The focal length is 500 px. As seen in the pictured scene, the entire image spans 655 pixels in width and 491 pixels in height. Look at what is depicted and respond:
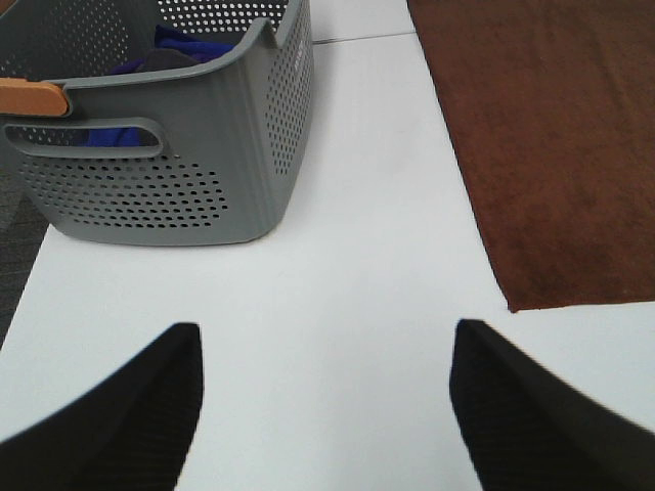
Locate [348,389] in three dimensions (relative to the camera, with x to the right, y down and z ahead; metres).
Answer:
(0.017, 0.122, 0.372)

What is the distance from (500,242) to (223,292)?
248mm

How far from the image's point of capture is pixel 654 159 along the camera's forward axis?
0.502 metres

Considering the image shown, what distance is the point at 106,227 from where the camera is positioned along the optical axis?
0.461 m

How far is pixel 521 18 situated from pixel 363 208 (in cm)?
40.9

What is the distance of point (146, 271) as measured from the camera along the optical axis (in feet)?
1.512

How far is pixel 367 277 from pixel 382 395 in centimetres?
10.4

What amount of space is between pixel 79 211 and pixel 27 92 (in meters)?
0.139

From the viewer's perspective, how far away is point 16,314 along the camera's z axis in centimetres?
44.3

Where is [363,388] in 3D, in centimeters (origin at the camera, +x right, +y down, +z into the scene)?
(2.8, 12.1, 37.2)

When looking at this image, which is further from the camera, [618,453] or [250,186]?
[250,186]

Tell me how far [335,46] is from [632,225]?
42.9 cm

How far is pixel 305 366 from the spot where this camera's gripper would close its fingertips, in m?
0.277

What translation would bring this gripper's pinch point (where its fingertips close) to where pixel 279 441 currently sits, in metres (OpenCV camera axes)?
(-0.032, 0.119, 0.231)

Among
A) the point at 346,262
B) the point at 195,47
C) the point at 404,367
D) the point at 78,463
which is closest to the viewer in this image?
the point at 78,463

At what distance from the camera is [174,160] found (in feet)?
1.255

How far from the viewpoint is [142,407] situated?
85mm

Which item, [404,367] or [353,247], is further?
[353,247]

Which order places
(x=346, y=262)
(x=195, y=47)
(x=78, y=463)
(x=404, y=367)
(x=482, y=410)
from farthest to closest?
(x=195, y=47) > (x=346, y=262) > (x=404, y=367) > (x=482, y=410) > (x=78, y=463)

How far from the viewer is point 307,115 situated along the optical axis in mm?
553

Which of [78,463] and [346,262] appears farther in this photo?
[346,262]

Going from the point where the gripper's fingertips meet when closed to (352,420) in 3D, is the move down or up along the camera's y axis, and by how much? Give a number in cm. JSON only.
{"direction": "down", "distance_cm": 10.7}

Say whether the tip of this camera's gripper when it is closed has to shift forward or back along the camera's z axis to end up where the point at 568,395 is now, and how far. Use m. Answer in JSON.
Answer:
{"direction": "back", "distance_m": 0.036}

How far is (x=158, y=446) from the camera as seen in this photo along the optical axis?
0.093 m

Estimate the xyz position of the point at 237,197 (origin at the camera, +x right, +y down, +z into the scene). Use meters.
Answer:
(-0.073, -0.021, 0.422)

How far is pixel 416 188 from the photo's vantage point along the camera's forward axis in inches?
19.78

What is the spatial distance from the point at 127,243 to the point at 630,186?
1.566 ft
